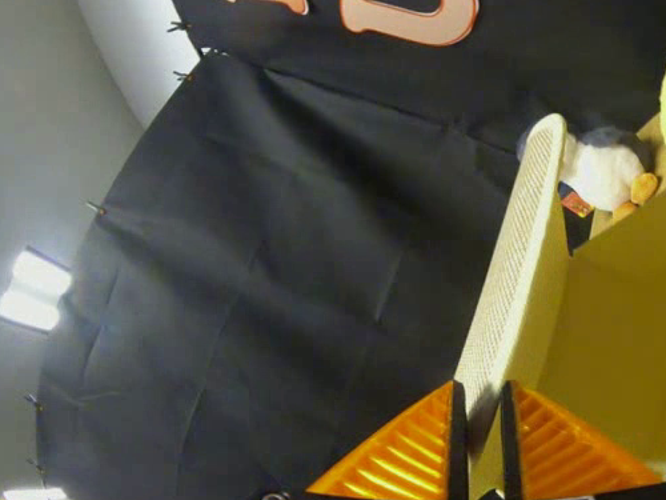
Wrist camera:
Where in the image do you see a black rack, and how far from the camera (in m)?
not in view
If I'm looking through this camera, how far away is the point at (462, 200)? No need to be exact.
approximately 1.03 m
